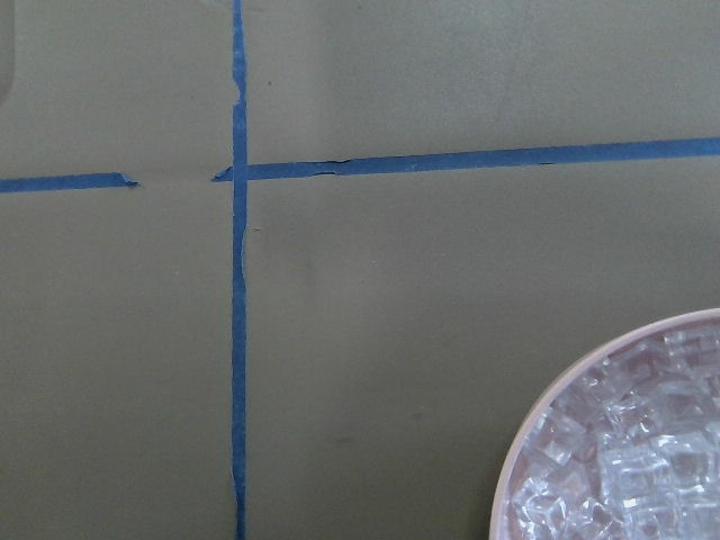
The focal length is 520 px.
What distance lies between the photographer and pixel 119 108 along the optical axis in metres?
0.359

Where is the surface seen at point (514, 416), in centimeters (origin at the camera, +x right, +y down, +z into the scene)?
(9.0, 8.8, 30.7)

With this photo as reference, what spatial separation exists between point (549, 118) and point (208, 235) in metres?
0.226

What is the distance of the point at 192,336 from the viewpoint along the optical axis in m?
0.345

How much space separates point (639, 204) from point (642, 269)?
0.037 meters

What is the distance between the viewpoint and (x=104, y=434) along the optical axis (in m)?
0.355

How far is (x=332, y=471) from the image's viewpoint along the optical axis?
0.326 meters

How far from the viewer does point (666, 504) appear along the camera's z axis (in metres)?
0.233

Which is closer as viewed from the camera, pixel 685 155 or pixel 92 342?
pixel 685 155

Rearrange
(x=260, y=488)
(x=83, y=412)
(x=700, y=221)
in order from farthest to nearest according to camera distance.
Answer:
(x=83, y=412) → (x=260, y=488) → (x=700, y=221)

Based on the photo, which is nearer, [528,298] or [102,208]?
[528,298]

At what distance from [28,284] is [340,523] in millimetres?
272

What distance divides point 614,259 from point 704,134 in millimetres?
86

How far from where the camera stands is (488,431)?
309 millimetres

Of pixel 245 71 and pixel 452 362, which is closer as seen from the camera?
pixel 452 362

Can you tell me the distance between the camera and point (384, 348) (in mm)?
322

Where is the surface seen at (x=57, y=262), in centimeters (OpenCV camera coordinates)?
(-21.3, -0.4, 36.5)

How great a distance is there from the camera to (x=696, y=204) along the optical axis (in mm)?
293

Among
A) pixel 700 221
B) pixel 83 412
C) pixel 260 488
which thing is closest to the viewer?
pixel 700 221

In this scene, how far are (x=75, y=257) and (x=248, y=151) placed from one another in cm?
14.4

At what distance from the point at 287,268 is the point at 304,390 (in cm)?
7.9

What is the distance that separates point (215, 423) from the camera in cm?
34.1

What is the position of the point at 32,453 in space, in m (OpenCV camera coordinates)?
(-0.232, 0.131, 0.365)
